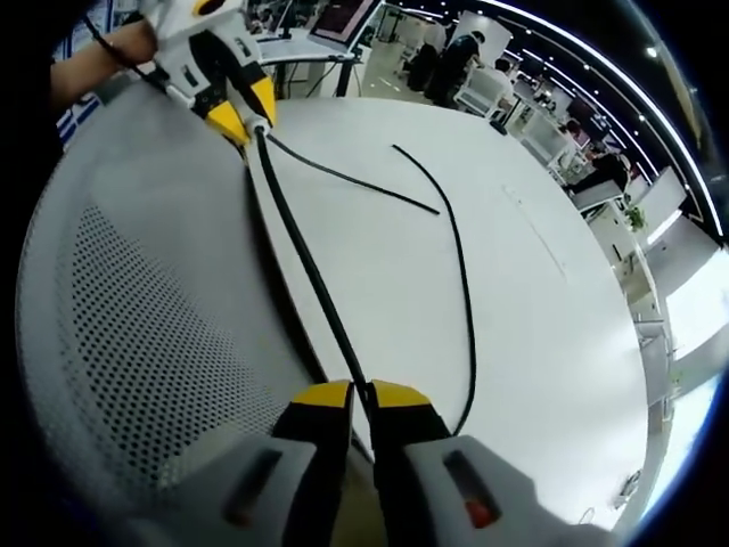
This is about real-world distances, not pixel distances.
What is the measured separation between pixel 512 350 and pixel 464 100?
2739 millimetres

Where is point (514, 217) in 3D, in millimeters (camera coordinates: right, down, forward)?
(350, -139, 475)

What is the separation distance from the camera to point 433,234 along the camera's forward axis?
1.203ft

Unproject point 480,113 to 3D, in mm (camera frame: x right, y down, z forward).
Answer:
(1223, -1730, 1911)

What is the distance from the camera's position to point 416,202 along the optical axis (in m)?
0.39

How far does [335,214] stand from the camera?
33.4cm

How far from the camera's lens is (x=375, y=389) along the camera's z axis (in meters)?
0.11

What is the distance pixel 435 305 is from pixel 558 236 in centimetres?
53.7

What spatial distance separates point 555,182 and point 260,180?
1.16m

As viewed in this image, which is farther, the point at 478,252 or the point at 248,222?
the point at 478,252

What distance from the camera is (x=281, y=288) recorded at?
0.913 feet

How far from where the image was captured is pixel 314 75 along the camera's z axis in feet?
5.17

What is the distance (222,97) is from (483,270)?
0.41m

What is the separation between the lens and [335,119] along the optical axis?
18.77 inches

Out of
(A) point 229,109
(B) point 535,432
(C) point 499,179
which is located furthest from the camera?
(C) point 499,179

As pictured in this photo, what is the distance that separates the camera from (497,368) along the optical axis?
0.28 metres

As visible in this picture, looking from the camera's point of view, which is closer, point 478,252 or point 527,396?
point 527,396
